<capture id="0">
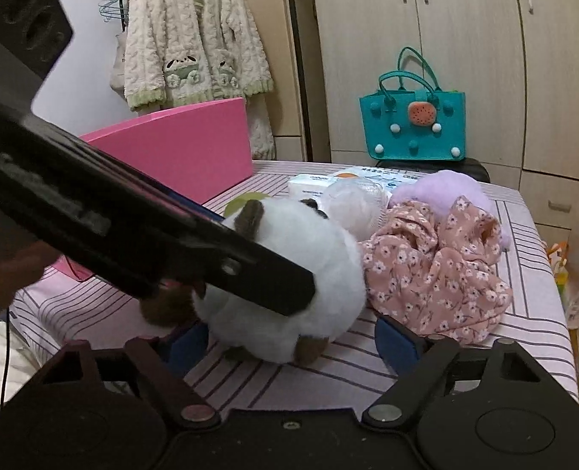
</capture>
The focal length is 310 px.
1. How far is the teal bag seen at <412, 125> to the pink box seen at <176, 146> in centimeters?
72.2 centimeters
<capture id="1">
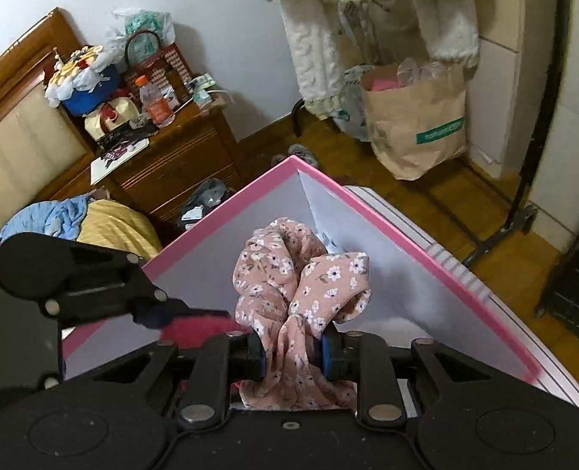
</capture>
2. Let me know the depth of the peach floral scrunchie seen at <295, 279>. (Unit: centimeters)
12.8 centimeters
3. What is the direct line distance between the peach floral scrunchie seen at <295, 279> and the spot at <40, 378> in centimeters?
11.8 centimeters
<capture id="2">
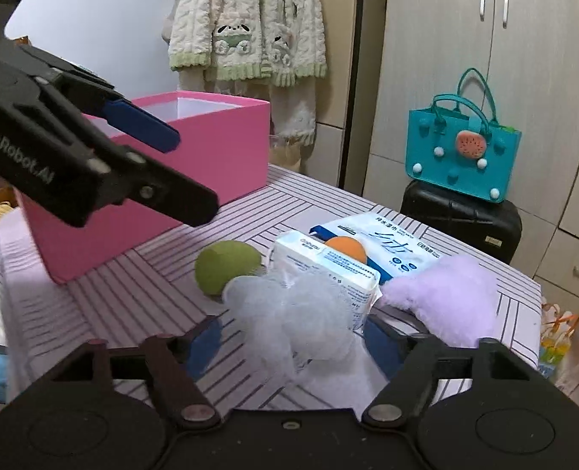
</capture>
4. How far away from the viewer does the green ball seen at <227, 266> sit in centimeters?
21.7 centimeters
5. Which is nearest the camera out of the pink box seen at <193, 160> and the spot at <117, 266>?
The spot at <117, 266>
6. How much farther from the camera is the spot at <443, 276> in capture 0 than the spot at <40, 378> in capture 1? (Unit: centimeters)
5.3 centimeters
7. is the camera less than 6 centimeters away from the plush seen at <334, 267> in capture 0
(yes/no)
No
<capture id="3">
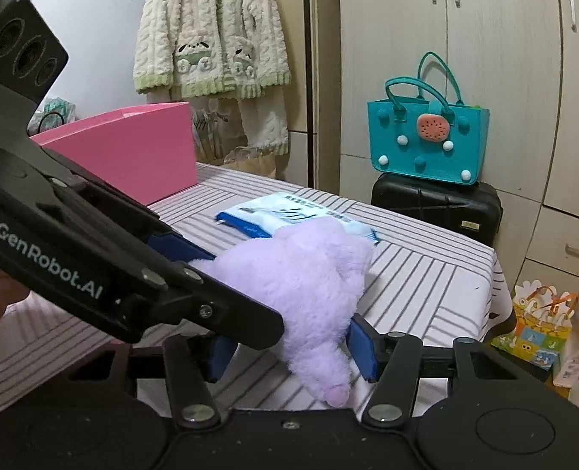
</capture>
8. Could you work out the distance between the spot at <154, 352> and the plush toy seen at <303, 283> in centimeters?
7.3 centimeters
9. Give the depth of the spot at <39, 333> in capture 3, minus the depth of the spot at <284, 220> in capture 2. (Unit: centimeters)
-17.2 centimeters
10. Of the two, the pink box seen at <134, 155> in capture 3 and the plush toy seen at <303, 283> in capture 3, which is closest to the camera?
The plush toy
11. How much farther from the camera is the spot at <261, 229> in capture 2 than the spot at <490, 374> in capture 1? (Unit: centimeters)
25.9 centimeters
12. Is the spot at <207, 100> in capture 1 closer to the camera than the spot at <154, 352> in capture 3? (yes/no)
No
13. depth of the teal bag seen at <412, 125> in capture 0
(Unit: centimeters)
81.2 centimeters
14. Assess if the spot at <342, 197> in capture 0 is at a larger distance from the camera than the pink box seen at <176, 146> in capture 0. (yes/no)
No
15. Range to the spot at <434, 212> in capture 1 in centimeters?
102.2 centimeters
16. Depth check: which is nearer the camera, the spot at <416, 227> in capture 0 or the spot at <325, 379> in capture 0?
The spot at <325, 379> in capture 0
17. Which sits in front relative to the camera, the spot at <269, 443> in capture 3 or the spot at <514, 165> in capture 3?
The spot at <269, 443> in capture 3
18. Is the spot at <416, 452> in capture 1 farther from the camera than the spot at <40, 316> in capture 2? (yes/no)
No
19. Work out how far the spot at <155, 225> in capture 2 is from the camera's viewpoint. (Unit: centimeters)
29.2 centimeters
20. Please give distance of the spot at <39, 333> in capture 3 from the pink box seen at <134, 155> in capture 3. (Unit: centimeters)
22.0 centimeters
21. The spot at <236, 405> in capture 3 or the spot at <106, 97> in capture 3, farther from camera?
The spot at <106, 97> in capture 3
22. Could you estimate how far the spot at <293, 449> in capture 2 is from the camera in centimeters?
4.7 centimeters
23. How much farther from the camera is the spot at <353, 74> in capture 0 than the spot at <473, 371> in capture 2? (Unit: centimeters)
90.8 centimeters
